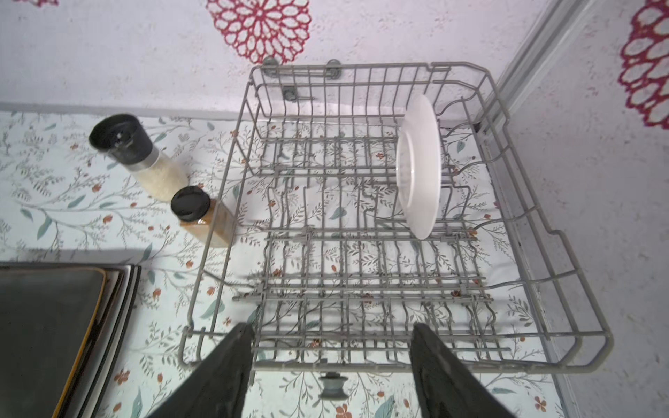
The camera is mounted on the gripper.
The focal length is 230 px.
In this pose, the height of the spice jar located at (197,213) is 4.2 inches.
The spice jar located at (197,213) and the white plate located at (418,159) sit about 10.6 inches from each other.
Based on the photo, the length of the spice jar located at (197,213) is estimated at 3.5 inches.
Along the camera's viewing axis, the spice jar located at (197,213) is 11.2 inches out.
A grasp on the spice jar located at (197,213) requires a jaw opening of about 2.1 inches.
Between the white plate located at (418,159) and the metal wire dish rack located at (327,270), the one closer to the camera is the white plate.
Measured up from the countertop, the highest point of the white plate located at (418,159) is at 6.9 inches.
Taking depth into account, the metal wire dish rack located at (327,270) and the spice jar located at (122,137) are 13.0 inches apart.
